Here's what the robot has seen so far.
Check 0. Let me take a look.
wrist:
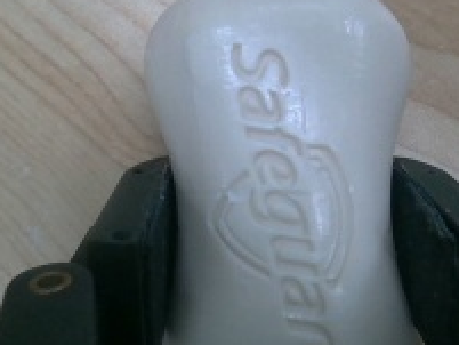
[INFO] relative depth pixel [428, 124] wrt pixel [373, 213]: 0.03m.
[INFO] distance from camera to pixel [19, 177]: 0.11m.
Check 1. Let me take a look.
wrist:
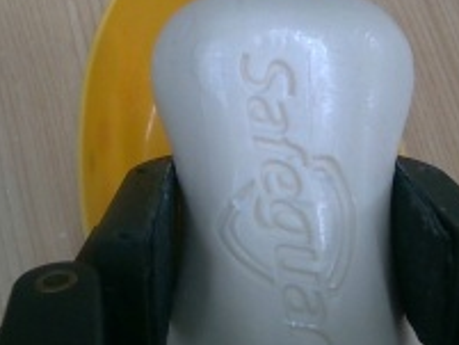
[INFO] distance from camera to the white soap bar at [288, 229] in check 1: 0.08m.
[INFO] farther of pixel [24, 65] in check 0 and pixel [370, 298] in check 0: Pixel [24, 65] in check 0.
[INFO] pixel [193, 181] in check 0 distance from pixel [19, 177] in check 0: 0.05m.
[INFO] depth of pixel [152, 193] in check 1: 0.08m.
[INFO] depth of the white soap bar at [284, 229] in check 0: 0.08m.
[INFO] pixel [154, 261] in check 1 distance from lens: 0.07m.
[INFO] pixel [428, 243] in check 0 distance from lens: 0.08m.
